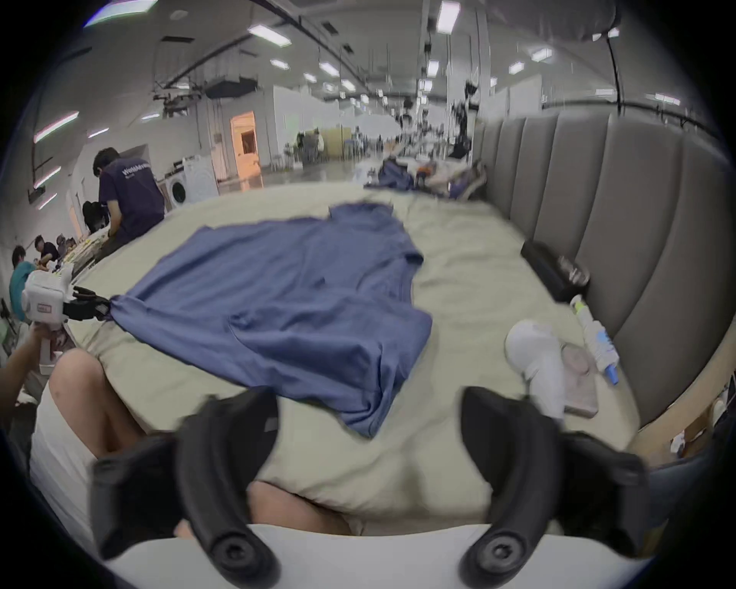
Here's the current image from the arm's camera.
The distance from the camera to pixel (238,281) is 327 millimeters.
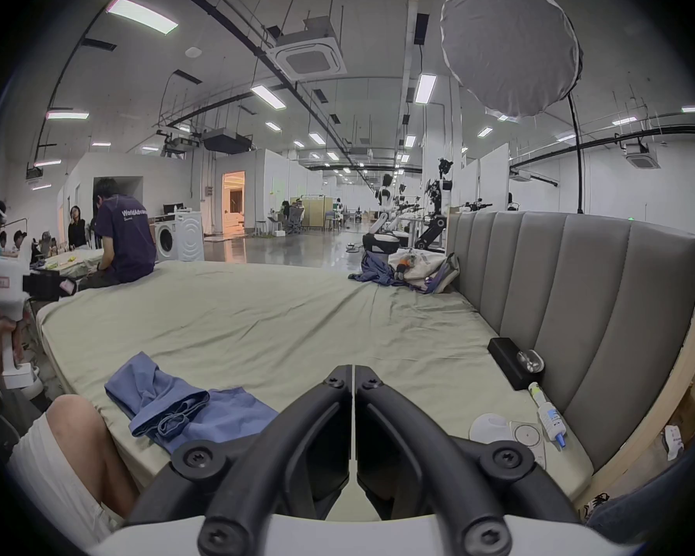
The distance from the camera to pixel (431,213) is 2659 millimeters.
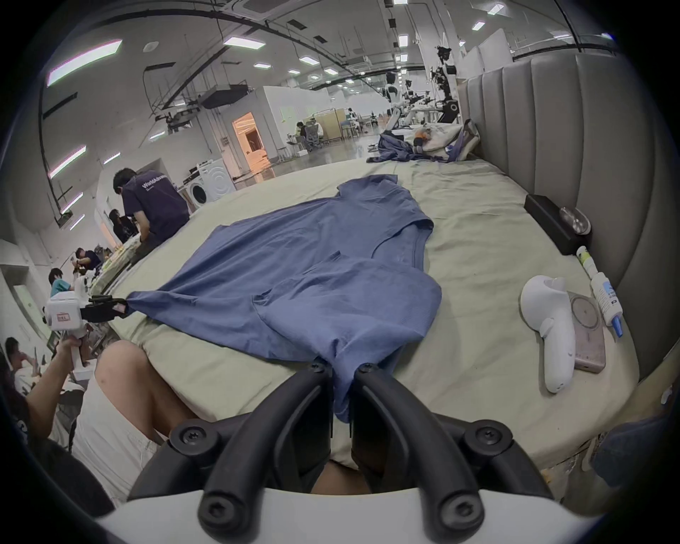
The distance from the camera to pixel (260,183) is 1144 millimeters.
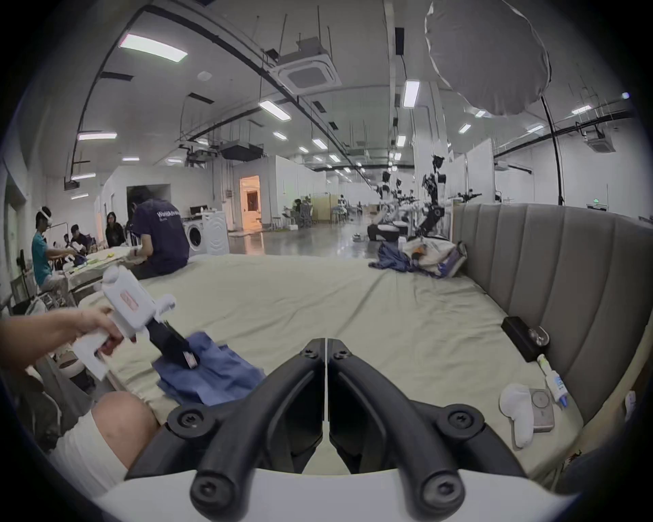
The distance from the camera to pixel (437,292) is 646 millimeters.
